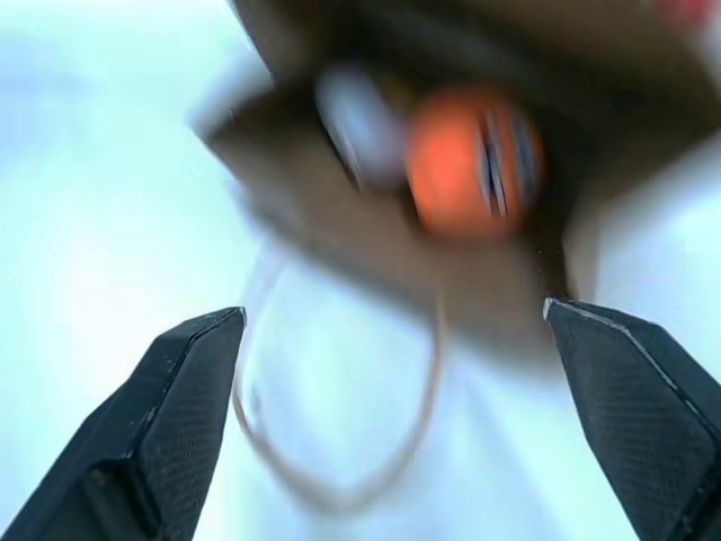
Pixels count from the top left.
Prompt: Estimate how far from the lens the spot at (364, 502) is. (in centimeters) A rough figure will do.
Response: Approximately 17 cm

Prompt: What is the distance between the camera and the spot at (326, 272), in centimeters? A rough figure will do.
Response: Approximately 23 cm

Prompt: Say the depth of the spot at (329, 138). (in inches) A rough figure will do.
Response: Approximately 10 in

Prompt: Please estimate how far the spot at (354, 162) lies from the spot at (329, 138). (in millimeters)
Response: Approximately 31 mm

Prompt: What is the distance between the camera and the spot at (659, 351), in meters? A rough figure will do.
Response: Approximately 0.07 m

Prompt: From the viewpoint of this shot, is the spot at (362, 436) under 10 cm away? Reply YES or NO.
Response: NO

